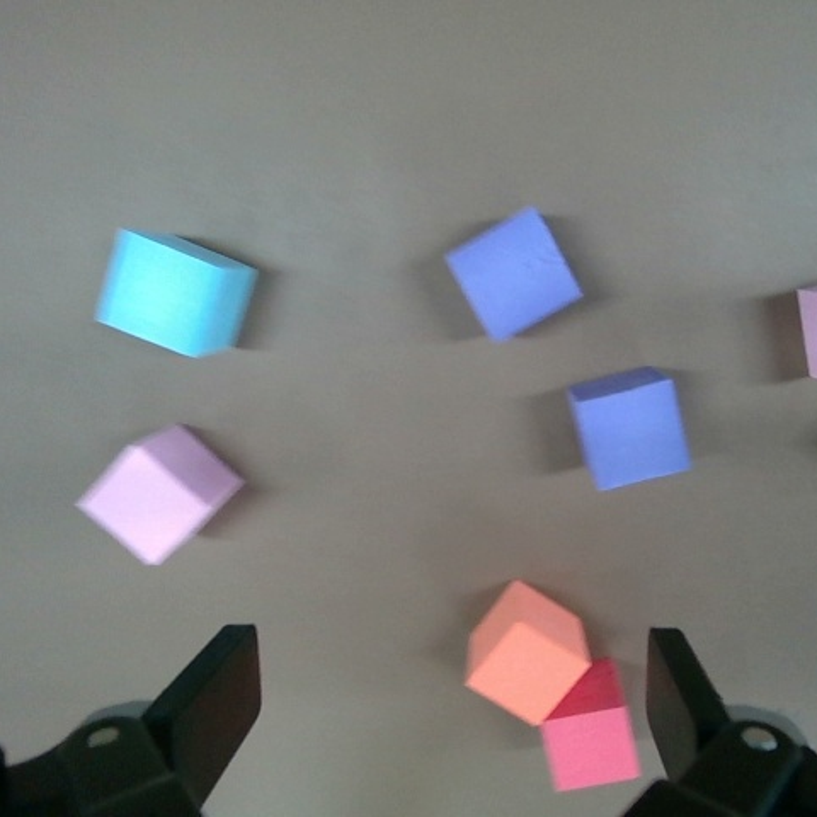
> Which of the image's two halves, right or left, should you print if you want the pink foam cube @ (165, 485) out of the print?
Right.
> To bring the pink foam cube @ (165, 485) into the middle of the view after focusing on the purple foam cube @ (513, 273), should I tell the operator to pan left or right?
Left.
> Measuring distance in pixels from the image's bottom edge, which of the purple foam cube @ (513, 273) or the pink foam cube @ (165, 485) is closer?
The pink foam cube.
